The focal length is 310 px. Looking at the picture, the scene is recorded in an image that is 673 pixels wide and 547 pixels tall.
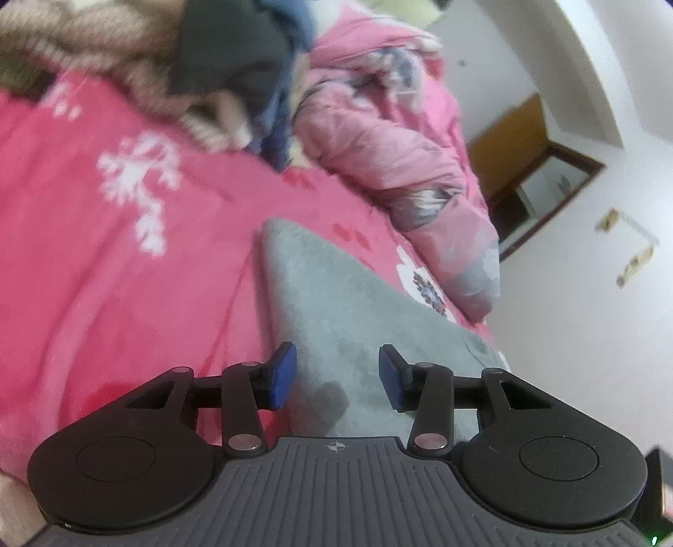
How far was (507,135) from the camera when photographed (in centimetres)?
217.6

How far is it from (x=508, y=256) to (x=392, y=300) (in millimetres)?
2240

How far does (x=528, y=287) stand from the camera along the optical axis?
190.1 centimetres

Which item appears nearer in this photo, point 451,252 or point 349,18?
point 349,18

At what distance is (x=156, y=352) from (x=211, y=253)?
0.096 meters

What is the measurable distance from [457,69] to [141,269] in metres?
2.844

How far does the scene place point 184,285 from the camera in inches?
6.62

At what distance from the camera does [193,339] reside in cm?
14.9

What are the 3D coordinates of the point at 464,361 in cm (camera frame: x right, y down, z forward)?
(18.5, 12.3, 42.5)

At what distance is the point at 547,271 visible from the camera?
6.001 ft

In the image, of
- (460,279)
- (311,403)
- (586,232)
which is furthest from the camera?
(586,232)

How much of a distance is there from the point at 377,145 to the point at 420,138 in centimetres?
16.8

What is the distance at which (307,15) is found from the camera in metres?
0.325

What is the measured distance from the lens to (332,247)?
0.303 metres

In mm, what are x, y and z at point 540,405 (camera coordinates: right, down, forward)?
(54, 34, 66)

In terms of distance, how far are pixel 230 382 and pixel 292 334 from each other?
10.2cm

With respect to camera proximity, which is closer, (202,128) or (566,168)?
(202,128)

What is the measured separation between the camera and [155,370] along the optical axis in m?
0.119

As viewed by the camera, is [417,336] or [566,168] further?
[566,168]

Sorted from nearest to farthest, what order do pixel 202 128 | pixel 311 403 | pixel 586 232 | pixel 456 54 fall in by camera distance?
pixel 311 403 → pixel 202 128 → pixel 586 232 → pixel 456 54

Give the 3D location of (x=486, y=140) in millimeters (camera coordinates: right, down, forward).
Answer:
(1205, -1116, 2199)

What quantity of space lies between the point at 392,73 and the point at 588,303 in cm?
172.4

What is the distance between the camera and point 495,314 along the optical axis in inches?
79.10
